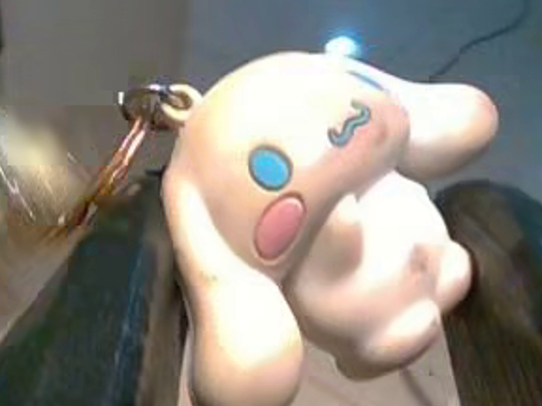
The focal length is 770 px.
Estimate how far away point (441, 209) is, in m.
0.096
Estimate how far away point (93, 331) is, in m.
0.067
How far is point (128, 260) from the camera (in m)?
0.077
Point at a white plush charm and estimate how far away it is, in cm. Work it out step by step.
Position in the image: (305, 220)
Edge pixels: (169, 223), (470, 276)
Span in the image = sqrt((470 - 169)**2 + (276 - 223)**2) = 306 px
True span ~ 3.4 cm
Depth = focal length * true span / span in the image = 770 * 3.4 / 306 = 8.6 cm
